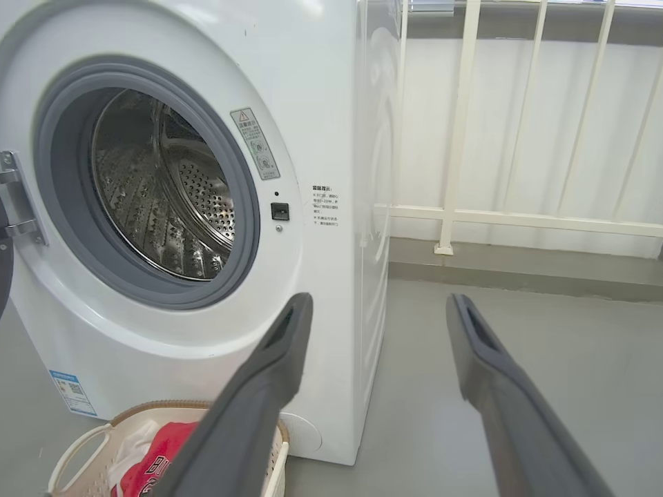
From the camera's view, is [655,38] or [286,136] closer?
[286,136]

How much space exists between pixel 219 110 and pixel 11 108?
31.1 centimetres

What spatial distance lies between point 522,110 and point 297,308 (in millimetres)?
1347

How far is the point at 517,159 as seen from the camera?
1215mm

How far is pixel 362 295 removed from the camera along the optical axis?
1.567 ft

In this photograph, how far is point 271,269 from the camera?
1.569 ft

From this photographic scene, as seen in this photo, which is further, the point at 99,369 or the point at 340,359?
the point at 99,369

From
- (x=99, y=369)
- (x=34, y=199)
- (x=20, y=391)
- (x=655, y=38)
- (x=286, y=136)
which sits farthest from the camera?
(x=655, y=38)

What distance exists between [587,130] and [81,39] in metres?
1.40

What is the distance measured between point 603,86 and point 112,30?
138.1cm

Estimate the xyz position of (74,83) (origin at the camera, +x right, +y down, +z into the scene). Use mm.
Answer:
(-314, -201, 453)

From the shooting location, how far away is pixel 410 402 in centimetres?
72.6

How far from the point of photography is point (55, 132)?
49.5 cm

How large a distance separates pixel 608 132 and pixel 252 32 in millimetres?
1313

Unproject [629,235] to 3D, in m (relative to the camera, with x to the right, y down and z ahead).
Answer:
(1.219, -0.062, 1.259)

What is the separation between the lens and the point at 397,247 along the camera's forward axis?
4.568 feet

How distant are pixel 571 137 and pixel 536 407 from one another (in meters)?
1.45

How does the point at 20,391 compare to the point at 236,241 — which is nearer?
the point at 236,241

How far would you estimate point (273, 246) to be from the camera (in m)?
0.46

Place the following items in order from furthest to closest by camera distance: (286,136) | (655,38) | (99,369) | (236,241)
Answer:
(655,38) > (99,369) > (236,241) > (286,136)

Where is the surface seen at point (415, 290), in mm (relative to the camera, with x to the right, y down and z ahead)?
(305, 153, 1211)

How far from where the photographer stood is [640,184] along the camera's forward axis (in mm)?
1135

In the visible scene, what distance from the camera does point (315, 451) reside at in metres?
0.57
